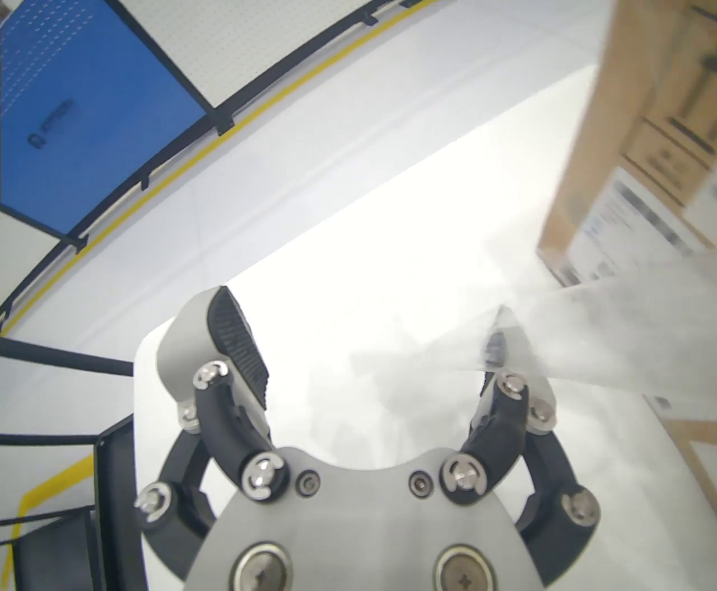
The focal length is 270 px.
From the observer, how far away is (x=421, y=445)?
0.573 ft

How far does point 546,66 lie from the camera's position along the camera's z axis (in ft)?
3.593

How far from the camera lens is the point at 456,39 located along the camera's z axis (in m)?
1.354

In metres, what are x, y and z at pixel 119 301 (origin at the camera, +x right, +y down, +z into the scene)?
(-1.447, 0.037, 1.500)

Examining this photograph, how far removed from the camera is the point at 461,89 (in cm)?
120.8

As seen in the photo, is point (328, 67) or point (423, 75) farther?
point (328, 67)

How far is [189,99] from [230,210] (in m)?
0.904

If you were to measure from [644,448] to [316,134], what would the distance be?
1.679 metres

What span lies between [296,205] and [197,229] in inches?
25.74

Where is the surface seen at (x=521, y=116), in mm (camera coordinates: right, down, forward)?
(142, -165, 236)

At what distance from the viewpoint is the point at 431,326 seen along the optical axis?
0.199 metres

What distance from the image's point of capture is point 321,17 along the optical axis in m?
1.573

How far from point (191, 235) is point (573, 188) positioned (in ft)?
5.789

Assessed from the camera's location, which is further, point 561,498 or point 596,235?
point 596,235

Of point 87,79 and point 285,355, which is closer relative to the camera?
point 285,355

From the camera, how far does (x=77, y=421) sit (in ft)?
4.085

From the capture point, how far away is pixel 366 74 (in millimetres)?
1495

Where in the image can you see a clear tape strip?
(588, 337)
